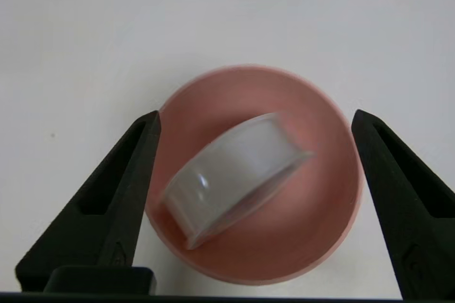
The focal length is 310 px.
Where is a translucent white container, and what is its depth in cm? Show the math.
Position in the image: (231, 174)
Opposite edges: (177, 222), (287, 132)
Apparent span = √((287 - 177)² + (222 - 132)²) = 142 px
Real span ≈ 9.2 cm
Depth = focal length × real span / apparent span = 310 × 9.2 / 142 = 20.1 cm
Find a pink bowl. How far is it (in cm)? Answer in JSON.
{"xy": [326, 208], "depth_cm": 23.8}
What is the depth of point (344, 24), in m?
0.343
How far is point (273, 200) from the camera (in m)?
0.265
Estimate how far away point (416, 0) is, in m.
0.356
